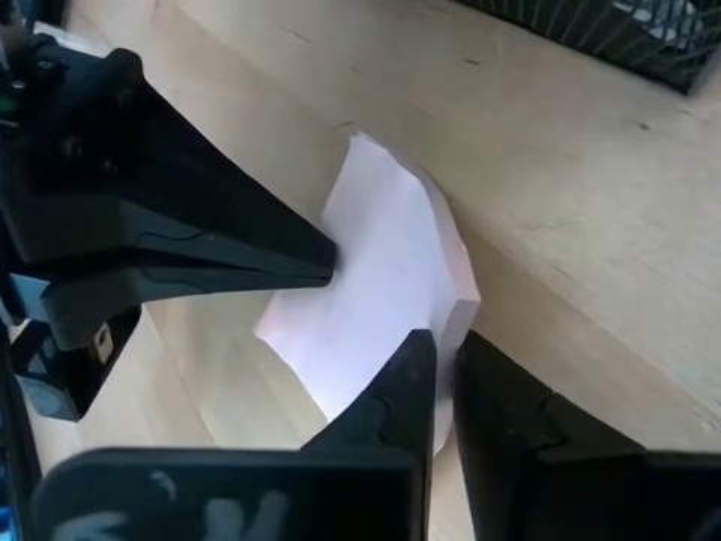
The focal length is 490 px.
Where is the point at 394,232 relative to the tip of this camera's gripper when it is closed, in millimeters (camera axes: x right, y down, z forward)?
(-7, -31, 29)

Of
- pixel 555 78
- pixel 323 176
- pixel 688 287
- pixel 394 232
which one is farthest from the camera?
pixel 323 176

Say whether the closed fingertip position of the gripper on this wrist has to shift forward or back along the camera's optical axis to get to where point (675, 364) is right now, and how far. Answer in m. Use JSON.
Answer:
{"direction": "back", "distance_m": 0.021}

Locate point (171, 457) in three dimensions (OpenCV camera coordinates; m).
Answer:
(-0.014, 0.014, 0.036)

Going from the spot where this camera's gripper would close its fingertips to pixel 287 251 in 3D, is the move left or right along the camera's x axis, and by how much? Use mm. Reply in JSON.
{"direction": "left", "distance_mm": 38}

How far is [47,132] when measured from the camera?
12.0 cm

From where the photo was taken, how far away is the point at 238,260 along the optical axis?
0.476ft

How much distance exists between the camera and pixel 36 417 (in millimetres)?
435

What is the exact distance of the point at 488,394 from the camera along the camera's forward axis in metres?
0.073

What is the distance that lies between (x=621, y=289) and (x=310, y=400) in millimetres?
107

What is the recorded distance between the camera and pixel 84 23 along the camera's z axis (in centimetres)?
37.1

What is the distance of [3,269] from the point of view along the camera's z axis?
0.134 meters

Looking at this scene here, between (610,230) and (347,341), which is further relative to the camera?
(347,341)

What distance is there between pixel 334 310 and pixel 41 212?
0.083 m

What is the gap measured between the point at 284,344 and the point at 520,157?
0.104m

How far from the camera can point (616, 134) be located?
0.098 m

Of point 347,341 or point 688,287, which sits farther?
point 347,341

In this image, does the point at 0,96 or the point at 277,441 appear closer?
the point at 0,96

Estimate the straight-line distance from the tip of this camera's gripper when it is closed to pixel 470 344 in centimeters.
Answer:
1.4

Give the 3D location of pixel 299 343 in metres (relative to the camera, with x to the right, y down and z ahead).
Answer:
(-0.021, 0.025, 0.170)

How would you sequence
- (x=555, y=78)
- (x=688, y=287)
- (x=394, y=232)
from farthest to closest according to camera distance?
(x=394, y=232), (x=555, y=78), (x=688, y=287)

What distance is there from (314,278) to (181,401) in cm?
12.2

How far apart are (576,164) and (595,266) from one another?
0.023 meters

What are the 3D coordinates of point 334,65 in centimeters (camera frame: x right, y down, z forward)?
(-0.9, -6.9, 16.5)

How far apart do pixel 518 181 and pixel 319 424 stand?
0.100 metres

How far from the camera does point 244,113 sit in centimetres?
20.5

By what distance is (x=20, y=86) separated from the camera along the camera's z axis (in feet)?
0.418
